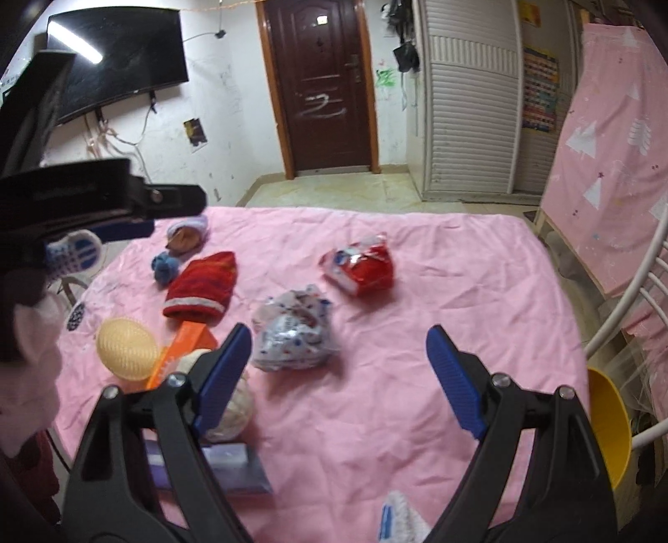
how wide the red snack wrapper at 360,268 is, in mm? 53 mm
